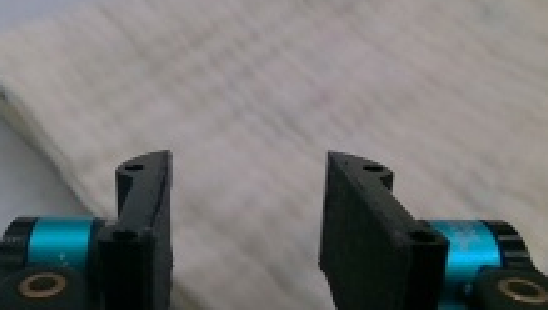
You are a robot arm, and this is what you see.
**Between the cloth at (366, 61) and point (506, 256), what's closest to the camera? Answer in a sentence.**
Between the cloth at (366, 61) and point (506, 256), the one closer to the camera is point (506, 256).

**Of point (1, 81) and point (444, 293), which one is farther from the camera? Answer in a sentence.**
From the camera's viewpoint, the farther of point (444, 293) and point (1, 81) is point (1, 81).

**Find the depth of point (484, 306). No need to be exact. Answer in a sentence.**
The camera is separated from point (484, 306) by 0.07 m.

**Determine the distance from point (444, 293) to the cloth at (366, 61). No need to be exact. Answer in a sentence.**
The direct distance between point (444, 293) and the cloth at (366, 61) works out to 0.12 m.

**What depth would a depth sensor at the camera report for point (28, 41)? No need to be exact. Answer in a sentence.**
Point (28, 41) lies at roughly 0.16 m from the camera.

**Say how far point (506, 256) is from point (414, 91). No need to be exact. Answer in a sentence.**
The segment joining point (506, 256) and point (414, 91) has a length of 0.10 m.

